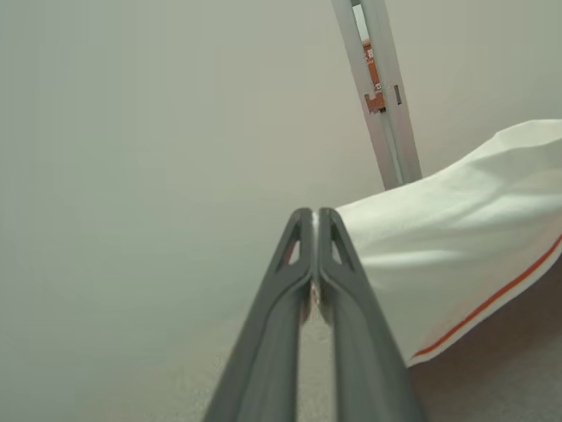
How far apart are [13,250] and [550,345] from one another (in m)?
0.77

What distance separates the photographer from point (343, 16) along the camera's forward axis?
22.15 inches

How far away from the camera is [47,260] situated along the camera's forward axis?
0.65 metres

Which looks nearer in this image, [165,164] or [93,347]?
[165,164]

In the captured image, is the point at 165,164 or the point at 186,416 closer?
the point at 186,416

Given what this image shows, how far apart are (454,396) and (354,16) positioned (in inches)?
22.17

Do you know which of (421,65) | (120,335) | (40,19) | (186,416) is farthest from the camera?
(120,335)

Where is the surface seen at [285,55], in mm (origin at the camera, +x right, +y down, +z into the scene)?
(8, -260, 574)

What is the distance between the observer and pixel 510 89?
2.056ft

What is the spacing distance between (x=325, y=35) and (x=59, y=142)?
471 mm

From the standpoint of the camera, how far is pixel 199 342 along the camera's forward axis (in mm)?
407

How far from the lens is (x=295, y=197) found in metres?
0.66

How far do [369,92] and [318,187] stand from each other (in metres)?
0.20

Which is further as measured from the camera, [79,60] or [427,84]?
[427,84]

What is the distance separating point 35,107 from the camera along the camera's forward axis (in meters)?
0.56

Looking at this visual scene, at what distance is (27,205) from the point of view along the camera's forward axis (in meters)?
0.61

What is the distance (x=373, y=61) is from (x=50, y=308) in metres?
0.75

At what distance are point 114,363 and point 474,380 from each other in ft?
2.37

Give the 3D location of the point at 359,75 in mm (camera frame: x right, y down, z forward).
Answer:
(138, -238, 598)

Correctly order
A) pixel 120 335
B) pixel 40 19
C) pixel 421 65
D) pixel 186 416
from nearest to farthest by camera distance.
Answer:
pixel 186 416 → pixel 40 19 → pixel 421 65 → pixel 120 335

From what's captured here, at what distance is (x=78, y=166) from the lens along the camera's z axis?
0.60m

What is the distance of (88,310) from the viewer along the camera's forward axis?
68.9 cm

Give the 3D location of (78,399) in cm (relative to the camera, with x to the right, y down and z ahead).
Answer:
(-42.4, 39.5, 75.4)
